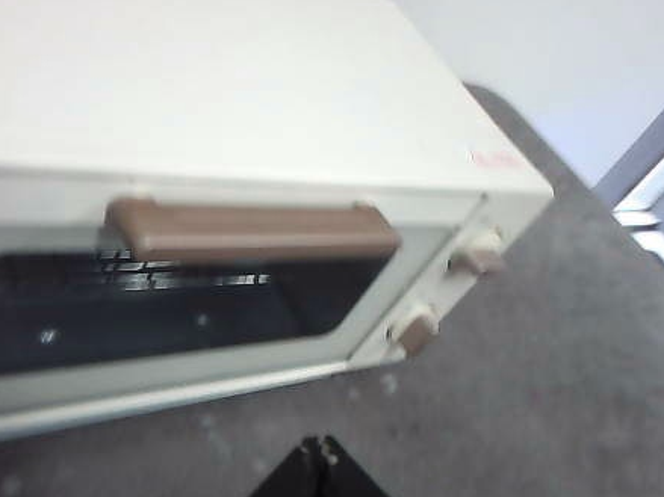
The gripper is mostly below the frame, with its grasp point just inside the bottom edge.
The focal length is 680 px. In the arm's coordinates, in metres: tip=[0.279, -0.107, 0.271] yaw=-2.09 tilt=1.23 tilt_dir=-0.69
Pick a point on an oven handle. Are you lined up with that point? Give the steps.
Oven handle: pixel (188, 233)
Going straight down, the gripper lands: below the picture
Gap right in the picture: about -0.026 m
Gap up in the picture: about 0.145 m
Picture right, in the arm's axes = (cos(yaw), sin(yaw)) = (cos(-2.09), sin(-2.09)) = (-0.496, -0.868)
Picture up, in the arm's axes = (-sin(yaw), cos(yaw)) = (0.868, -0.496)
Move = gap right * picture right + gap up * picture up = -0.026 * (-0.496, -0.868) + 0.145 * (0.868, -0.496) = (0.139, -0.049) m
Goal = tip + move = (0.279, -0.107) + (0.139, -0.049) = (0.418, -0.156) m
Length of the move = sqrt(0.139^2 + (-0.049)^2) = 0.147 m
Lined up (within 0.02 m)? 0.147 >= 0.02, so no
